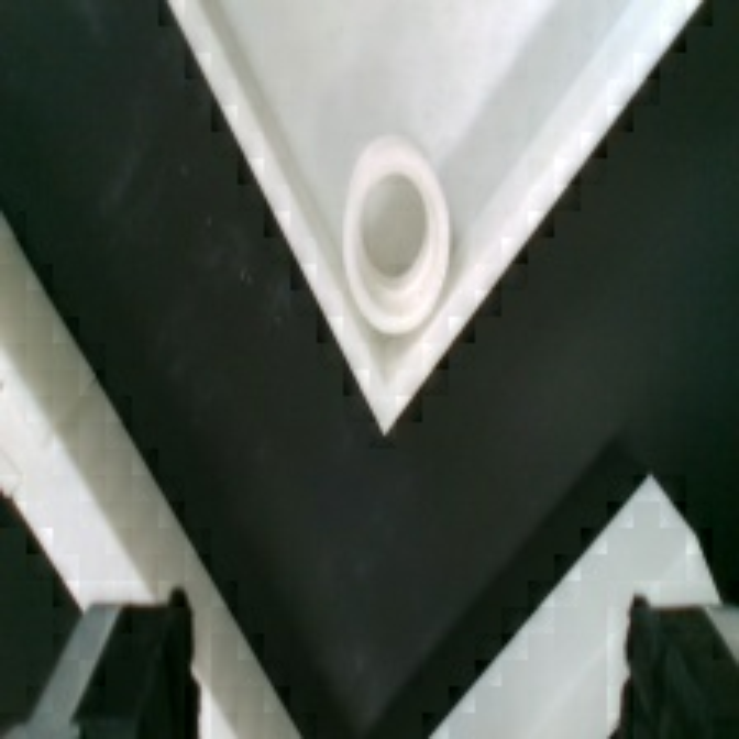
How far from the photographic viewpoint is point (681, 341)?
0.196 m

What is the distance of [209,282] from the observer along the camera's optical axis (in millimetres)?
185

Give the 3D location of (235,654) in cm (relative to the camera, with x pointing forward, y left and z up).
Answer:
(18.8, 5.0, -5.9)

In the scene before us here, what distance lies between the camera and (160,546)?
0.594 ft

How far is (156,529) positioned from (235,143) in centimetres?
8.0

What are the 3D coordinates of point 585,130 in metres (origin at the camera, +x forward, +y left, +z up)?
(0.150, -0.061, 0.038)

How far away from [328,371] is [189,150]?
6.4cm

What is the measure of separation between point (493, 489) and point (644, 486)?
5.9 centimetres

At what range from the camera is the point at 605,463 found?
0.202m

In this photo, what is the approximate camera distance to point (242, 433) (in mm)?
195

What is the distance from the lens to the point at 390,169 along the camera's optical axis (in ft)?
0.505

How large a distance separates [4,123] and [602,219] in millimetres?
206

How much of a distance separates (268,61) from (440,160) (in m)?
0.060

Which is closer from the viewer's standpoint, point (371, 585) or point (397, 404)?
point (397, 404)

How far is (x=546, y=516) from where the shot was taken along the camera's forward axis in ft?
0.672

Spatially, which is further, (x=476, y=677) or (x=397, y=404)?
(x=476, y=677)

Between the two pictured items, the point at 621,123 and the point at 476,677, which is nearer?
the point at 621,123

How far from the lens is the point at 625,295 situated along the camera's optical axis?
19.2 centimetres

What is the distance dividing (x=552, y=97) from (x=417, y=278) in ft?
0.189

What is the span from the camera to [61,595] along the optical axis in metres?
0.203

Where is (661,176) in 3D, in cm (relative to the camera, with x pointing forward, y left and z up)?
(18.6, -10.2, 3.7)
